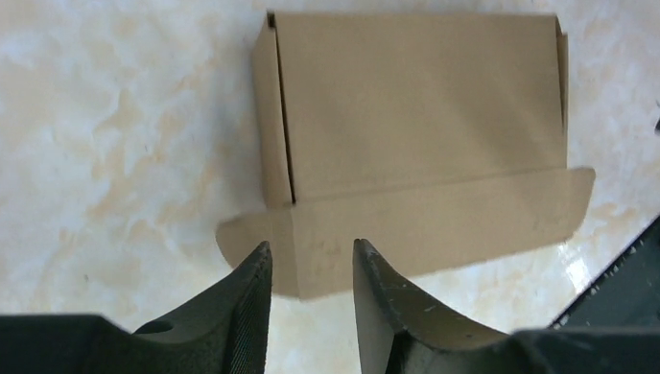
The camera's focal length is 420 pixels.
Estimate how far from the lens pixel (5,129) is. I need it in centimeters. 20.1cm
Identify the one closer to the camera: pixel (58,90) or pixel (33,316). pixel (33,316)
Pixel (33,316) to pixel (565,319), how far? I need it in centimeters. 38.8cm
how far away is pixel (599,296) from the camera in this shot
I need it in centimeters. 35.0cm
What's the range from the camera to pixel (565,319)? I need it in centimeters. 34.0cm
